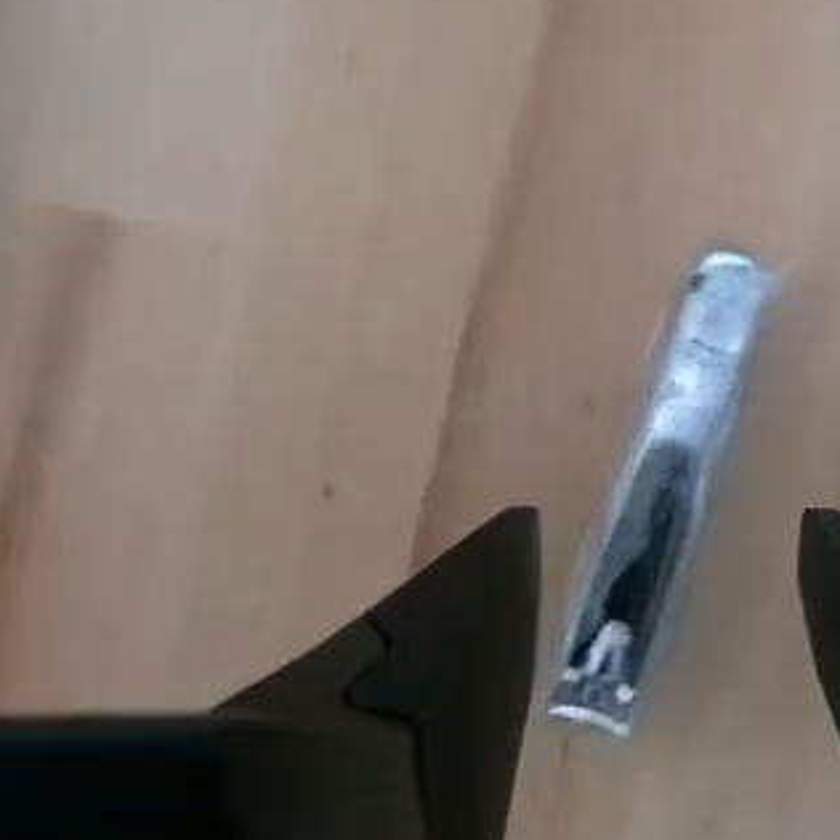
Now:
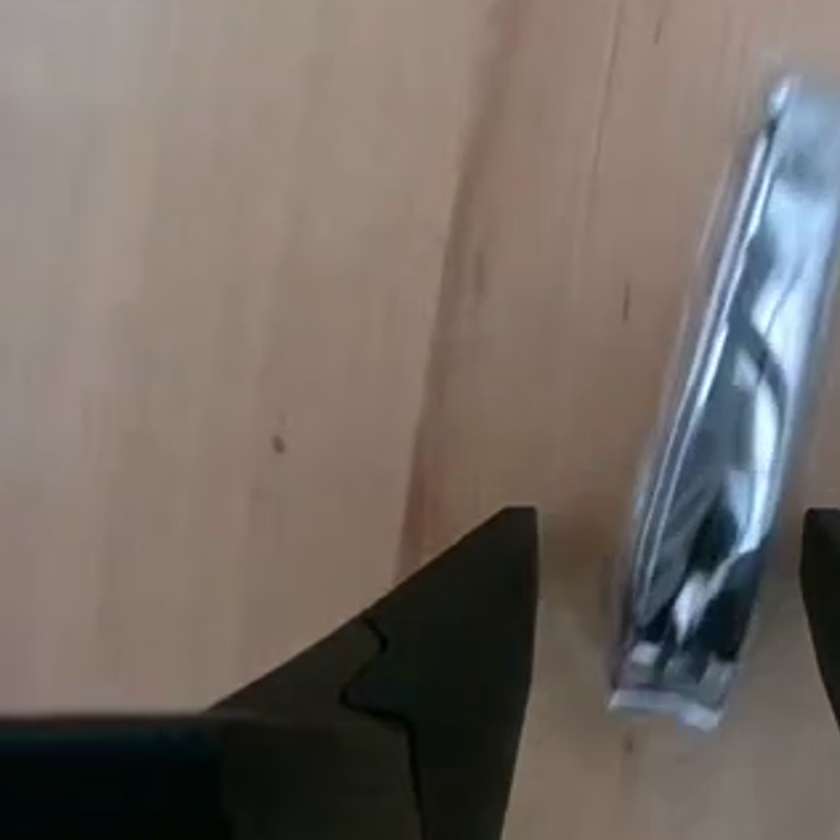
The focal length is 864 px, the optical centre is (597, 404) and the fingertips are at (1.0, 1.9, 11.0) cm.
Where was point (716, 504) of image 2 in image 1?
[637, 561]
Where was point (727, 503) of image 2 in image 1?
[646, 560]
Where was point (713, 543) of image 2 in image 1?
[631, 591]
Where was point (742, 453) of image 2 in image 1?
[660, 523]
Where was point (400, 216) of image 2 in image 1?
[424, 329]
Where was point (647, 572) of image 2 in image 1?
[581, 612]
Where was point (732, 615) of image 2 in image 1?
[637, 650]
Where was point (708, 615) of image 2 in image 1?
[621, 648]
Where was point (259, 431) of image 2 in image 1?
[313, 481]
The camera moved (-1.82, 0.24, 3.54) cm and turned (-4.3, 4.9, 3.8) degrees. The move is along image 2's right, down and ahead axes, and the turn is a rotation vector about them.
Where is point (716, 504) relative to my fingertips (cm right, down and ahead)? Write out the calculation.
In image 1: (637, 561)
Lens distortion: small
Without the rotation = (637, 561) rotated by (4.3, -4.9, -3.8) degrees = (571, 494)
Shift in x = 571 − 716 = -145 px
Pixels from centre = 571 − 597 = -26 px
Depth = (focal length × move right − pixels from centre × move ahead) / shift = (864 × (-1.82) − (-26) × 3.54) / (-145) = (-1572.48 − (-92.04)) / (-145) = -1480.44 / (-145) = 10.2 cm
Right of the camera = (x − centre x) × depth / focal length = (716 − 597) × 10.2 / 864 = 1.4 cm
Down from the camera = (y − centre y) × depth / focal length = (504 − 404) × 10.2 / 864 = 1.2 cm
From the fingertips = (right, down, depth) − fingertips = (1.4, 1.2, 10.2) − (1.0, 1.9, 11.0) = (0.4, -0.7, -0.8) cm
Would closing now pinch that exact spot? yes
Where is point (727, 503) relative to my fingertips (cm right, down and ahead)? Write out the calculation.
In image 1: (646, 560)
Lens distortion: small
Without the rotation = (646, 560) rotated by (4.3, -4.9, -3.8) degrees = (580, 493)
Shift in x = 580 − 727 = -147 px
Pixels from centre = 580 − 597 = -17 px
Depth = (focal length × move right − pixels from centre × move ahead) / shift = (864 × (-1.82) − (-17) × 3.54) / (-147) = (-1572.48 − (-60.18)) / (-147) = -1512.3 / (-147) = 10.3 cm
Right of the camera = (x − centre x) × depth / focal length = (727 − 597) × 10.3 / 864 = 1.5 cm
Down from the camera = (y − centre y) × depth / focal length = (503 − 404) × 10.3 / 864 = 1.2 cm
From the fingertips = (right, down, depth) − fingertips = (1.5, 1.2, 10.3) − (1.0, 1.9, 11.0) = (0.5, -0.7, -0.7) cm
Would closing now pinch that exact spot? yes
